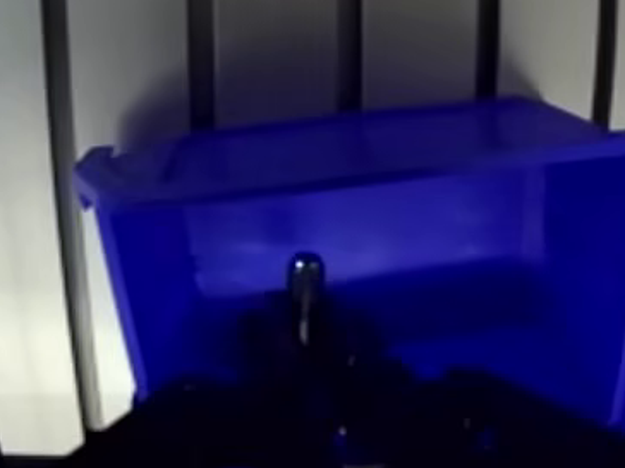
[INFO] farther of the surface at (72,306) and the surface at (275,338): the surface at (72,306)
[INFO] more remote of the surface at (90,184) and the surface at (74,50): the surface at (74,50)
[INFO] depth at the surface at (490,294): 10.0 inches
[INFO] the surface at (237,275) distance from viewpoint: 9.4 inches
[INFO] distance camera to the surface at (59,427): 10.2 inches
